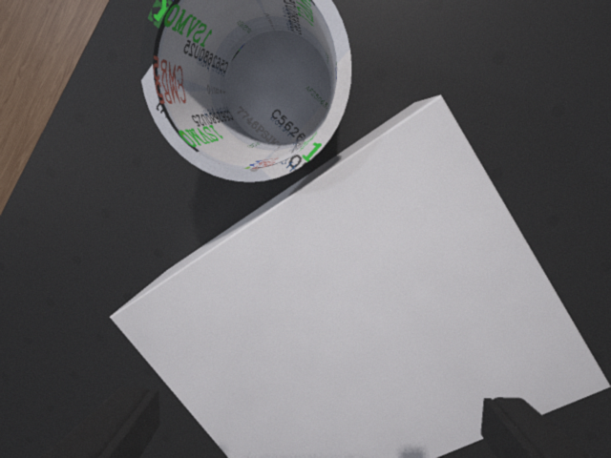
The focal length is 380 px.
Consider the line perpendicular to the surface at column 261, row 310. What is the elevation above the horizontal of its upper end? 90 deg
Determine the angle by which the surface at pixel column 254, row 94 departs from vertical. 90 deg
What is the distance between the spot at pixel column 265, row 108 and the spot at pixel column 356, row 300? 108 mm
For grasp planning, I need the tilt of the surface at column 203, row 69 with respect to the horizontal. 85 deg
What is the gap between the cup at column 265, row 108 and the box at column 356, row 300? 8 mm
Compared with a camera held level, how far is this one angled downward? 73 deg
